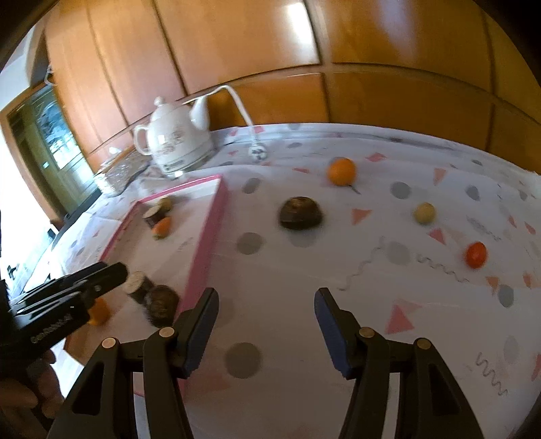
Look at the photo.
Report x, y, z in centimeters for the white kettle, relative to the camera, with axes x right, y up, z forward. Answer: (-18.9, 19.6, 37.9)
